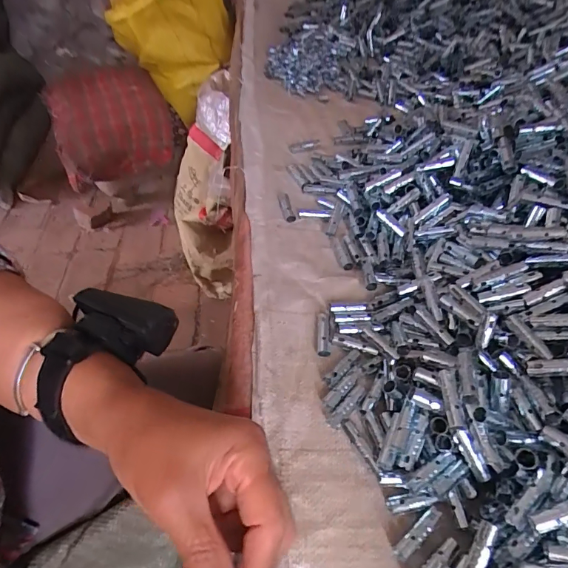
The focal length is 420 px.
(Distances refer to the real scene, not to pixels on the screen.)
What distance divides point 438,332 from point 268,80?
1.503ft

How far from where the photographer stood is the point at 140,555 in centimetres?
35.2

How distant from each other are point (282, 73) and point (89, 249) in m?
0.68

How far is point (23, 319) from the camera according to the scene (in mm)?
274

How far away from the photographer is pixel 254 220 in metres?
0.45

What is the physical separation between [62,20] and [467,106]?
98.8cm

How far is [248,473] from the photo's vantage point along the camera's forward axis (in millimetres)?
208

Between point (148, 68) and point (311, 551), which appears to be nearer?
point (311, 551)

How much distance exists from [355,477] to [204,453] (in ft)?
0.45

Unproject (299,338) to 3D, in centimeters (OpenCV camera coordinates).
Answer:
(1.3, 4.7, 36.2)

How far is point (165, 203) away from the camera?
3.886 ft

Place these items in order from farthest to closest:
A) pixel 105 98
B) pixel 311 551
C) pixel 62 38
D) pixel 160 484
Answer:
pixel 62 38 > pixel 105 98 > pixel 311 551 > pixel 160 484

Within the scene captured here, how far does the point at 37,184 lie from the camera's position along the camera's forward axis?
1.07 m

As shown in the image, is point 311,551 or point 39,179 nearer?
point 311,551

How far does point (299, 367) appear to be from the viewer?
0.34 meters

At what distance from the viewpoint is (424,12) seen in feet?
2.03

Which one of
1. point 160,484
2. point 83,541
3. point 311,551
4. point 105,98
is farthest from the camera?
point 105,98

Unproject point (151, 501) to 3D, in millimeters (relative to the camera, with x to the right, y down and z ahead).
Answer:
(-64, 106, 205)

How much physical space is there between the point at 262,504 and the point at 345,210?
330 mm

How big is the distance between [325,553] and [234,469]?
0.359 feet

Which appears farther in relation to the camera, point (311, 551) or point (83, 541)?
point (83, 541)

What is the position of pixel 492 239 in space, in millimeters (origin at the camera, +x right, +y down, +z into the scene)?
(181, -39, 364)

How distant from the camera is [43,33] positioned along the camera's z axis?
3.414 feet
